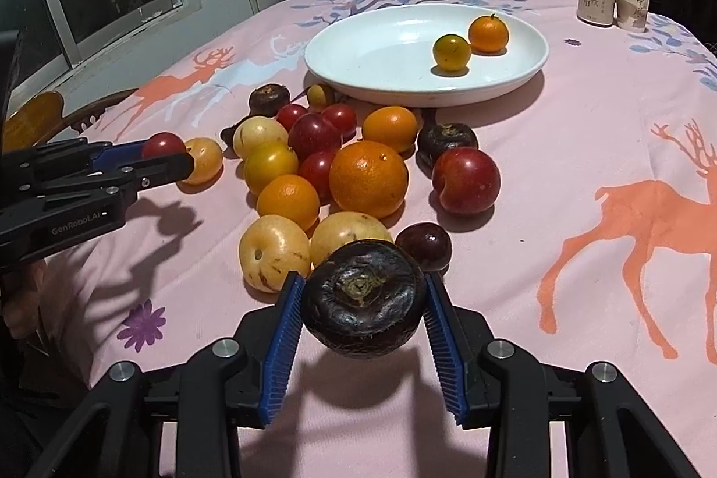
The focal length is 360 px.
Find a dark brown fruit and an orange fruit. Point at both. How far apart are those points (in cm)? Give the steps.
Dark brown fruit: pixel (364, 299), depth ≈ 10.9 cm
Orange fruit: pixel (367, 170), depth ≈ 20.0 cm
Gap in the image plane ≈ 4.5 cm
Depth gap = 20.0 - 10.9 = 9.1 cm
Distance = sqrt(gap in the image plane^2 + depth gap^2) = sqrt(4.5^2 + 9.1^2) = 10.2 cm
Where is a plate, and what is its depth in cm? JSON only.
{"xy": [377, 55], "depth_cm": 39.3}
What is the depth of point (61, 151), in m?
0.173
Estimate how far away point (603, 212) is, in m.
0.192
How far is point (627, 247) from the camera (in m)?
0.169
